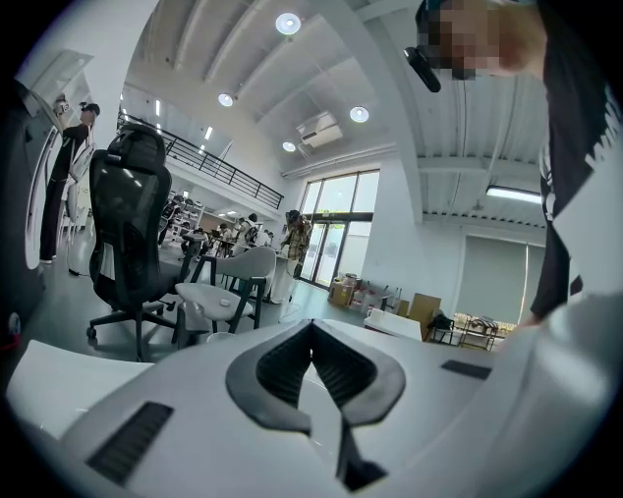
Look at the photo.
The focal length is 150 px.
How far away from the viewer does pixel column 402, row 153 sit?
Answer: 1.51 m
Which object lies further away from the lens, pixel column 305, row 176 or pixel column 410, row 216?
Answer: pixel column 305, row 176
depth check: pixel column 291, row 158 beyond pixel column 206, row 145?
Answer: yes
Pixel column 379, row 246: less than 2 m from camera?
Answer: no
How far apart are pixel column 402, row 153 and pixel column 410, row 216 in real space, point to point?
Answer: 2.34 m
How far from the camera would you say pixel column 447, row 227 is?
Answer: 2.74 m
